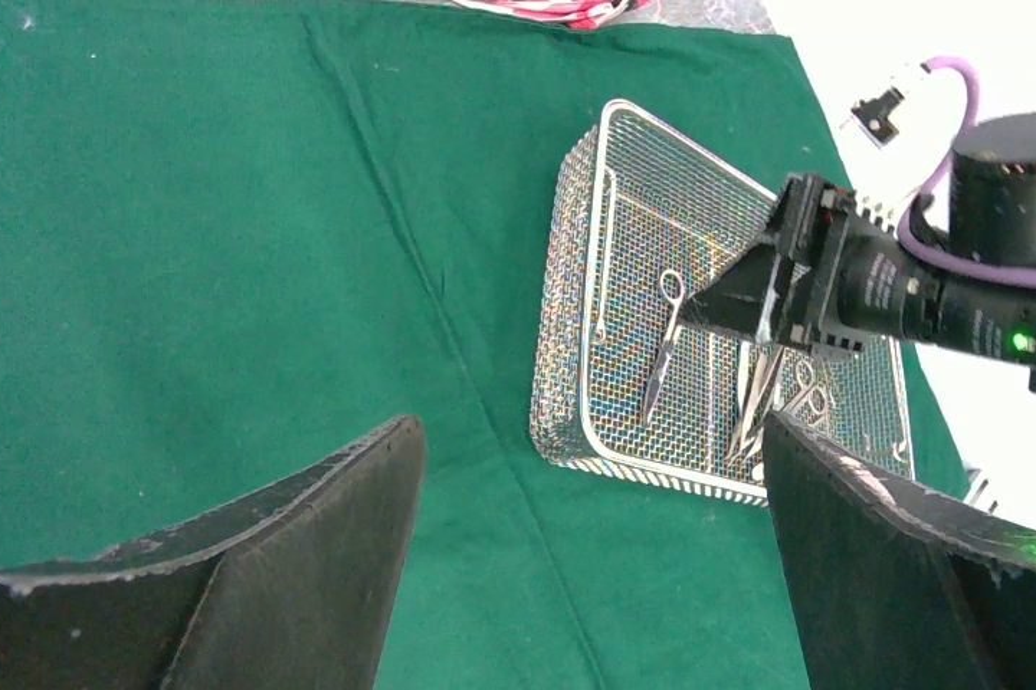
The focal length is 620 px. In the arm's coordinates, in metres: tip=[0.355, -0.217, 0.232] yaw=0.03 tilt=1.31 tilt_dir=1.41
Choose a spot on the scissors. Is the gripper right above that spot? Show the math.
Scissors: at (662, 360)
Going straight down, the gripper lands at: (348, 510)
Gap right in the picture: about 0.213 m
Gap up in the picture: about 0.123 m
Picture right, in the arm's axes = (cos(yaw), sin(yaw)) = (cos(0.03), sin(0.03)) = (1.000, 0.030)
Picture up, in the arm's axes = (-sin(yaw), cos(yaw)) = (-0.030, 1.000)
Move = gap right * picture right + gap up * picture up = 0.213 * (1.000, 0.030) + 0.123 * (-0.030, 1.000) = (0.209, 0.129) m
Goal = tip + move = (0.355, -0.217) + (0.209, 0.129) = (0.564, -0.088) m
Distance to move = sqrt(0.209^2 + 0.129^2) = 0.246 m
Lined up (within 0.02 m)? 0.246 >= 0.02, so no
